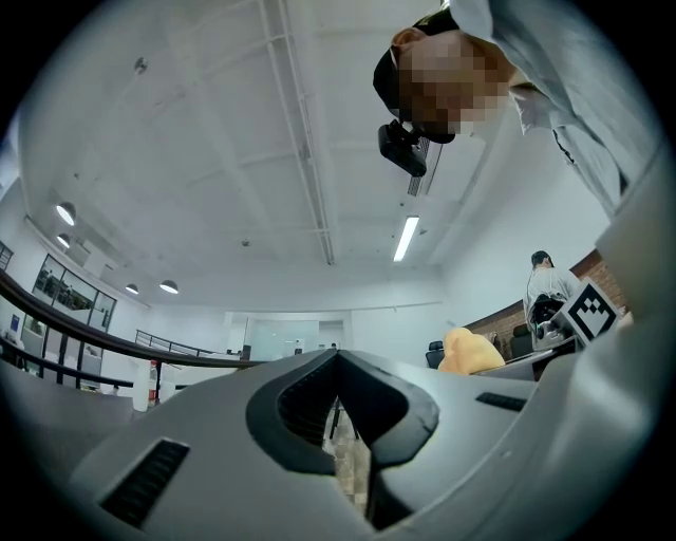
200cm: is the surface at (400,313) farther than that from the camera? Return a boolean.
true
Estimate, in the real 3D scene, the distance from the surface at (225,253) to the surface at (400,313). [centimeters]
about 482.7cm
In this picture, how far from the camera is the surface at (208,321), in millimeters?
about 3873mm
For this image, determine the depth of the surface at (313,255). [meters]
about 4.090m
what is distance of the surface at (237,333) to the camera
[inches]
about 189.3in
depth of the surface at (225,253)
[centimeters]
about 387.1cm
